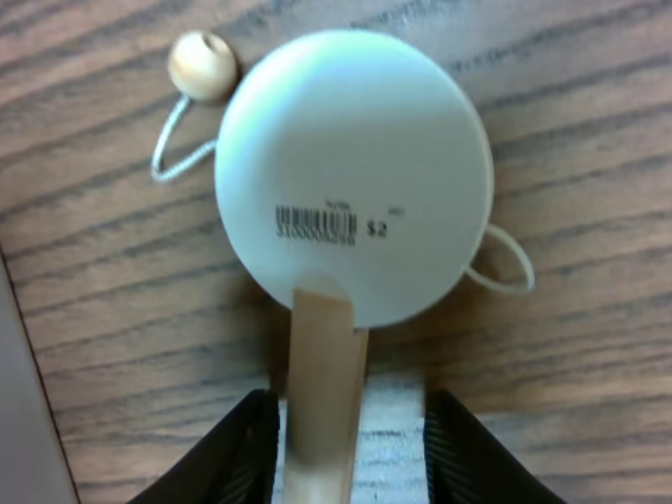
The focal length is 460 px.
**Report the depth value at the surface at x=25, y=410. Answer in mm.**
103 mm

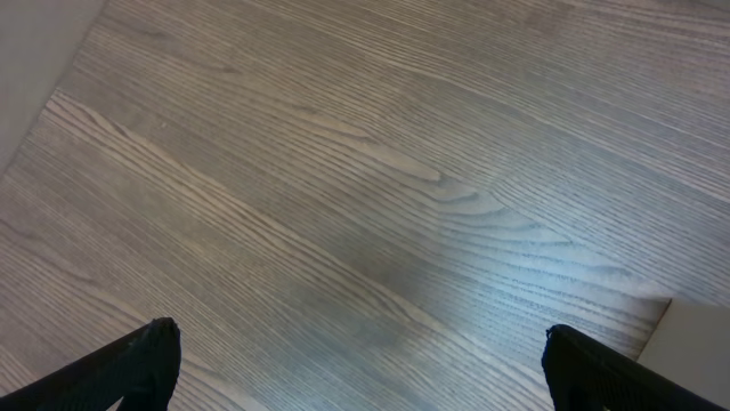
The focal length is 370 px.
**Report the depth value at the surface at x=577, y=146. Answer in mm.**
345 mm

